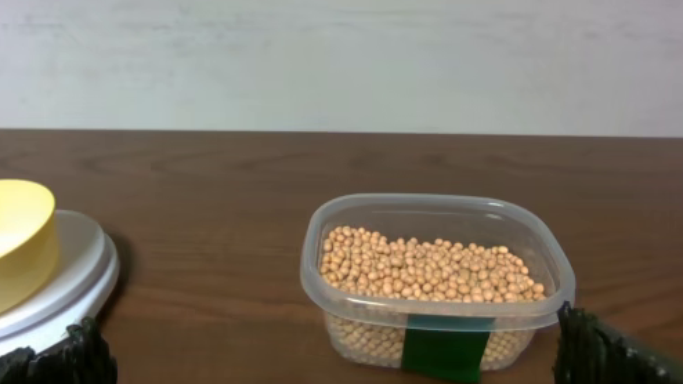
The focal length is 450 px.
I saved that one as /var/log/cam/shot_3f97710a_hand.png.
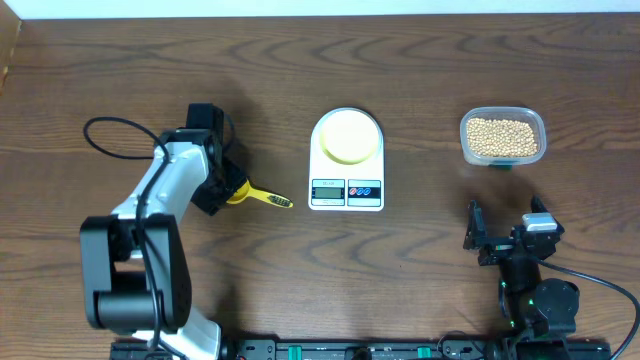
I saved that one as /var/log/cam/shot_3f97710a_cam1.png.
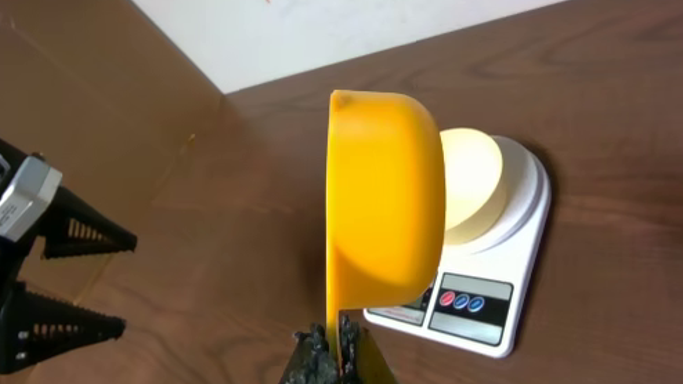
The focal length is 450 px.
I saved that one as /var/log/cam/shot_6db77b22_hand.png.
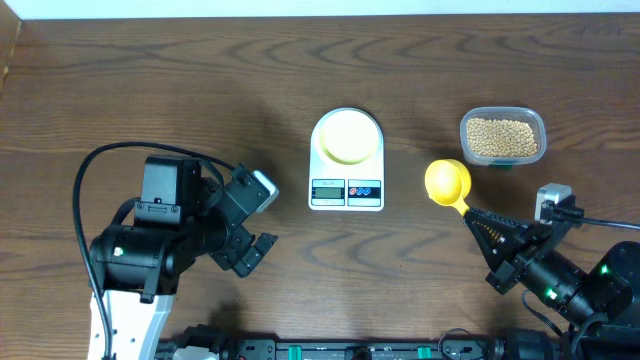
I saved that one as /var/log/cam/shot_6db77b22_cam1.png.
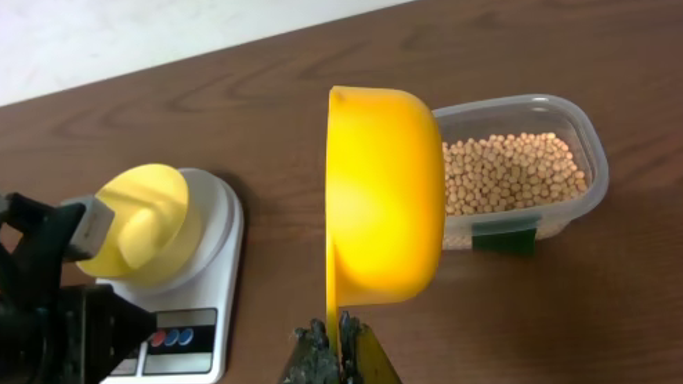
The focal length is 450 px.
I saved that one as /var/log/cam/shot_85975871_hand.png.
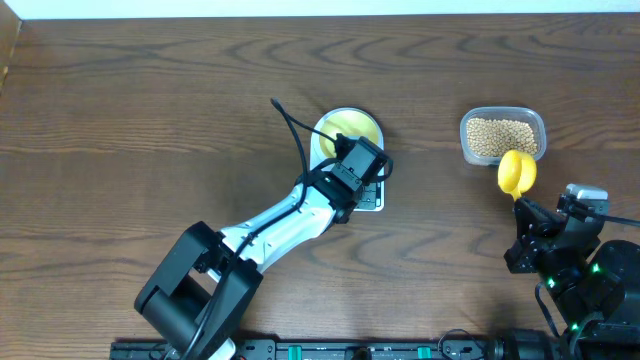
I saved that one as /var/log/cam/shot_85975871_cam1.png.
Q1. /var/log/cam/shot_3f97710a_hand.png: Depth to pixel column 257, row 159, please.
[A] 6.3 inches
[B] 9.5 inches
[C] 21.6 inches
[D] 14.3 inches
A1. C

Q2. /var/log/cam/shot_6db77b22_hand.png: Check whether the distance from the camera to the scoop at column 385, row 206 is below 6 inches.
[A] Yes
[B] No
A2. A

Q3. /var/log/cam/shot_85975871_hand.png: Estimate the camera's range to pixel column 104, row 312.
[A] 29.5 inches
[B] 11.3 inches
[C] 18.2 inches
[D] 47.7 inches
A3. B

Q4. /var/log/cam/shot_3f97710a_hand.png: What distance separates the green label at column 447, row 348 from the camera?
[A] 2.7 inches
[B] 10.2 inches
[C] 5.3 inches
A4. B

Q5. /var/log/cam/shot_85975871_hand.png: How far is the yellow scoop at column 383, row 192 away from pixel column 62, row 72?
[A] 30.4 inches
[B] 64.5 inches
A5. A

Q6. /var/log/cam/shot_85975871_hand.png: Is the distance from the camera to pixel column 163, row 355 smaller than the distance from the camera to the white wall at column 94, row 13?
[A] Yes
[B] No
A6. A

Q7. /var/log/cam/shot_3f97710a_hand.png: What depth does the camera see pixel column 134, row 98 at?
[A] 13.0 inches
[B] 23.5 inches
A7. B

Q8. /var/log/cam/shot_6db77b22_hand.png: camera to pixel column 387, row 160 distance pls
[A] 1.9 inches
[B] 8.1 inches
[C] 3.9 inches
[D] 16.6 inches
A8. C

